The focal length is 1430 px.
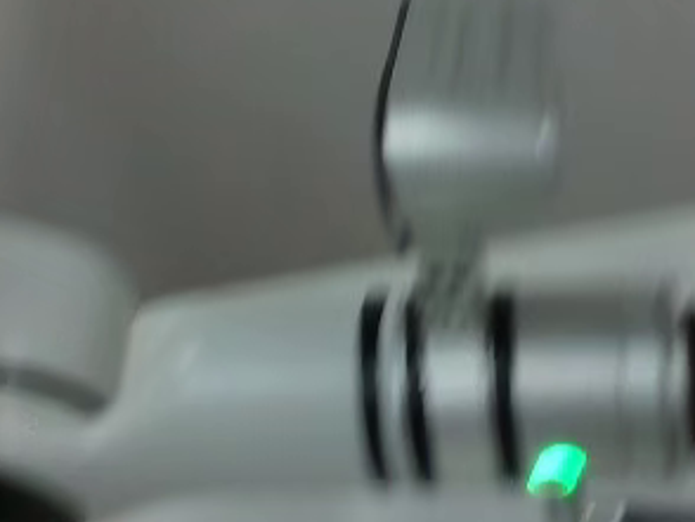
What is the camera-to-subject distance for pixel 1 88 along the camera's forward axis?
960 millimetres

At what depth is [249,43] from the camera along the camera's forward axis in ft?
3.064

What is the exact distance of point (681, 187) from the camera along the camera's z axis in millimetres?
949

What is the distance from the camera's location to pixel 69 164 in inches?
39.01

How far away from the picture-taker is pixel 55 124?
0.975 metres

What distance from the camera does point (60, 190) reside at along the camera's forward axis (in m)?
1.001
